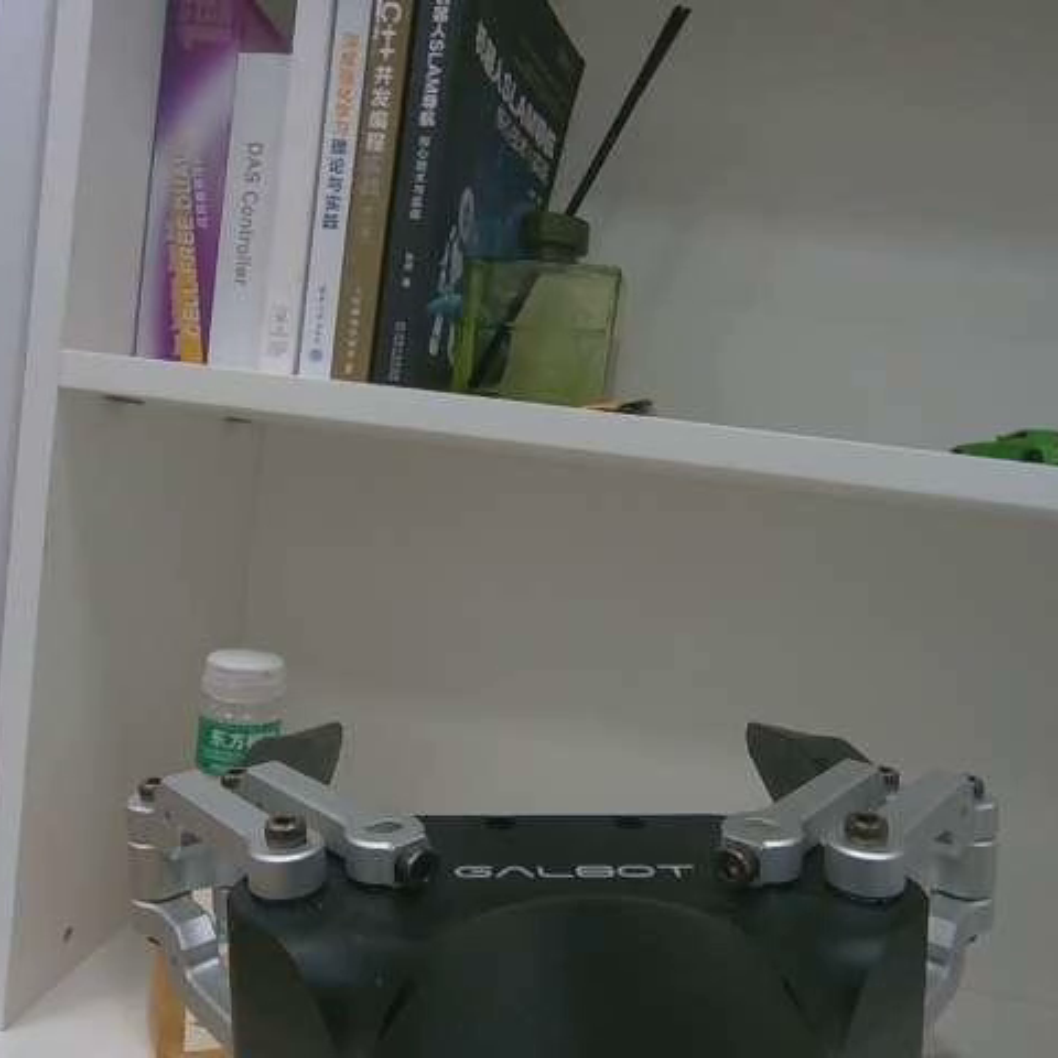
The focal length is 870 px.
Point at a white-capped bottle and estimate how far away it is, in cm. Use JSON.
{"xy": [239, 710], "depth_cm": 43.2}
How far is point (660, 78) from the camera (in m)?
0.59
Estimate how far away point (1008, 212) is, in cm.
56.7
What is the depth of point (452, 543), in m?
0.63
